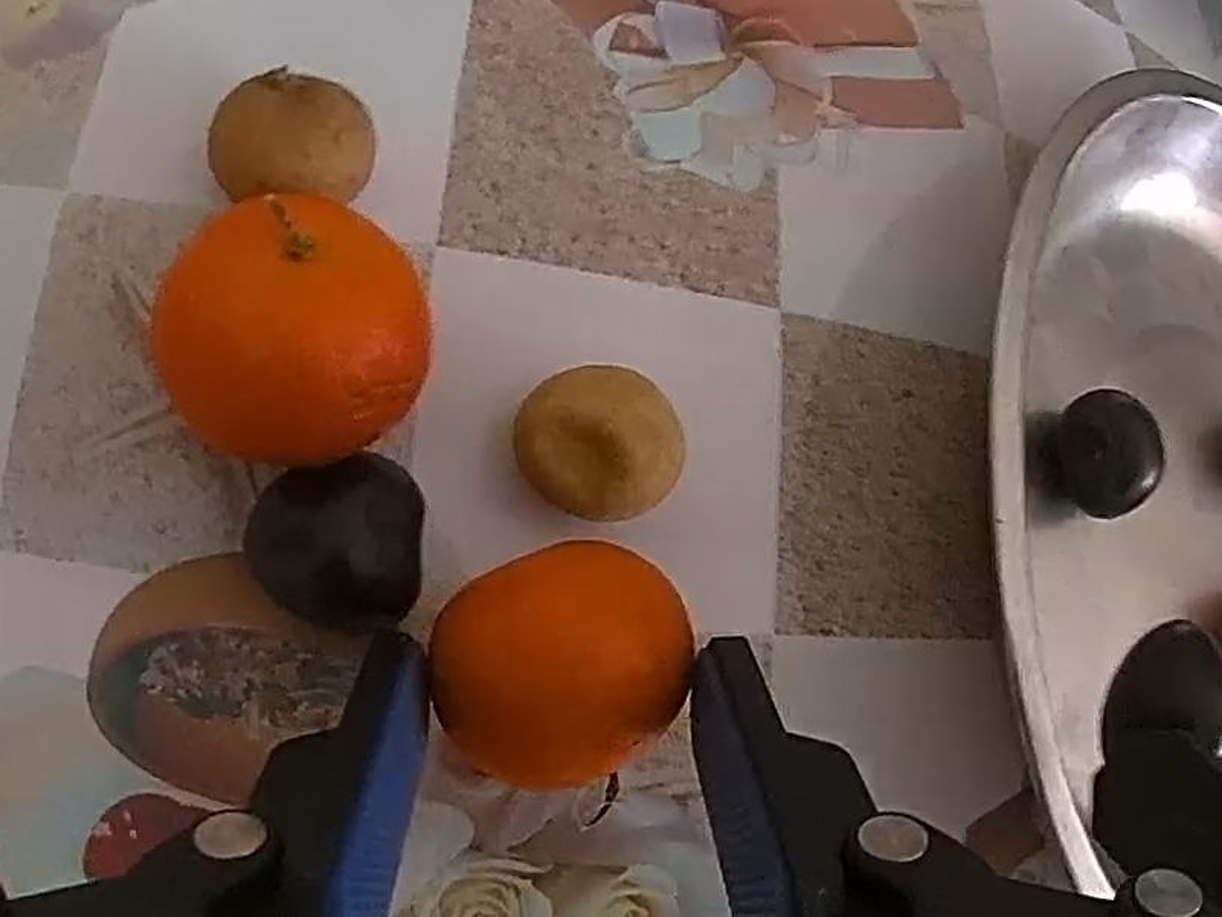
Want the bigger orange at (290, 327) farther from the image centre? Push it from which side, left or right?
Right

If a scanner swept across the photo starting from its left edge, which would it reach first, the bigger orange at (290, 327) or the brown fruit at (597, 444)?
The bigger orange

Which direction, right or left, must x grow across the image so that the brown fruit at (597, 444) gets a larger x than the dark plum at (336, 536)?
Right

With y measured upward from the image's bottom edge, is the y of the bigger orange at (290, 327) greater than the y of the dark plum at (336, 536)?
Yes

